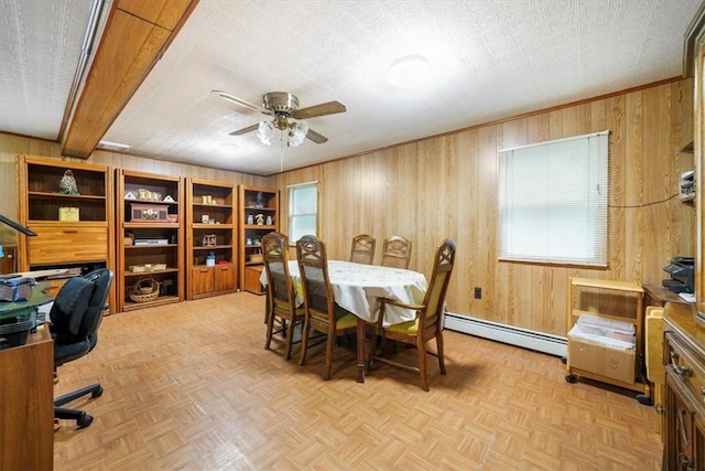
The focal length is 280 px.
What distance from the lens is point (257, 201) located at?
5.91 metres

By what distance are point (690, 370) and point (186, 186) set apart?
546 cm

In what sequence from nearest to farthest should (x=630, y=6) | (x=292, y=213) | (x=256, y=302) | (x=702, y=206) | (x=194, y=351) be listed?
(x=702, y=206) → (x=630, y=6) → (x=194, y=351) → (x=256, y=302) → (x=292, y=213)

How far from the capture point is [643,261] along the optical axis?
2.30 m

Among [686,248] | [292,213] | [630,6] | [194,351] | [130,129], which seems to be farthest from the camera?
[292,213]

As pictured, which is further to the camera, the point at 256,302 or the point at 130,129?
the point at 256,302

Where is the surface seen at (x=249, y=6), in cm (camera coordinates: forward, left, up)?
(149, 54, 120)

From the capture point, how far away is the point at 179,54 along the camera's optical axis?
190 centimetres

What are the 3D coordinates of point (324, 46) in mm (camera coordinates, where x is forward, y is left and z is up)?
(1808, 179, 1203)

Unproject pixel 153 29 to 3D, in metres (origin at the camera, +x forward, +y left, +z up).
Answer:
(1.38, 0.97, 1.01)

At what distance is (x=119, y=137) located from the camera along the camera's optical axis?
11.8 feet

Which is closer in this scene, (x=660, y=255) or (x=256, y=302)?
(x=660, y=255)

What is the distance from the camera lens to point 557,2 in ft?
4.81

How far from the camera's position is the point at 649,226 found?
7.47 ft

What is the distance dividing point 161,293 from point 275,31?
4607mm

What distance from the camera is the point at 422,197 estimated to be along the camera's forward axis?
11.9 feet

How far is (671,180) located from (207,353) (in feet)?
13.6

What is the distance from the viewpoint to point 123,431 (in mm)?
1637

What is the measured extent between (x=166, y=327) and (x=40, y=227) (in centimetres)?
191

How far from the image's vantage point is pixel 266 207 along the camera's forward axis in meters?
5.85

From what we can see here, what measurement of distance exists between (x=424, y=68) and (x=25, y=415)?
110 inches

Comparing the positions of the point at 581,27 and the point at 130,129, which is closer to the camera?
the point at 581,27

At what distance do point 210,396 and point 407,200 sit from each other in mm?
2958
